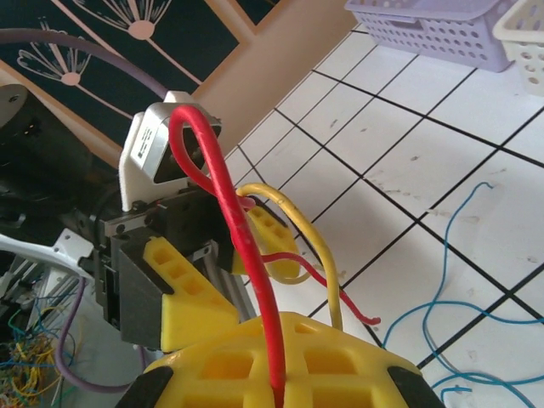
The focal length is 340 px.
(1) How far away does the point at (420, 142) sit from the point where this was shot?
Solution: 372 millimetres.
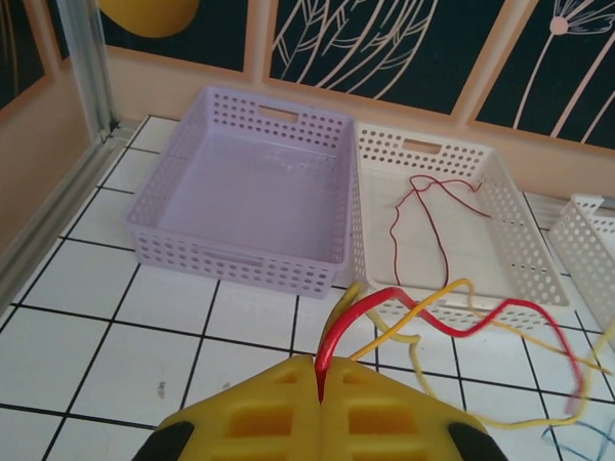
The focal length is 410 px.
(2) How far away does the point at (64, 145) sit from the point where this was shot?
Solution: 609 millimetres.
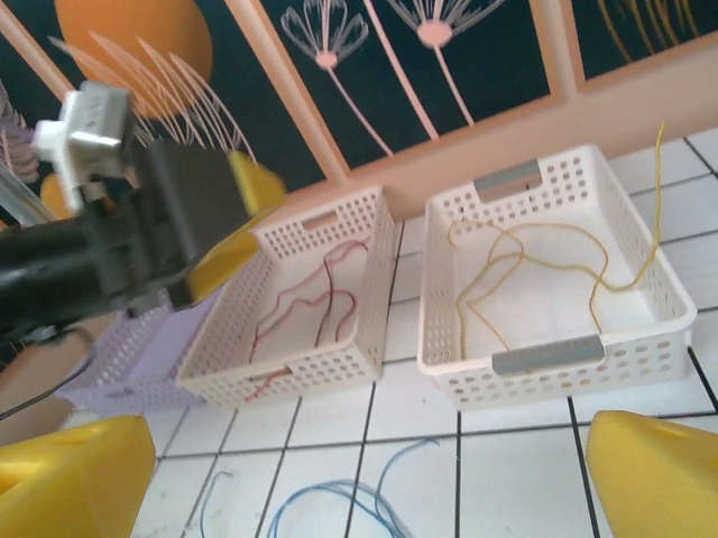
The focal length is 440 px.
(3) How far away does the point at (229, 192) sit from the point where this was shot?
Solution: 212 millimetres.
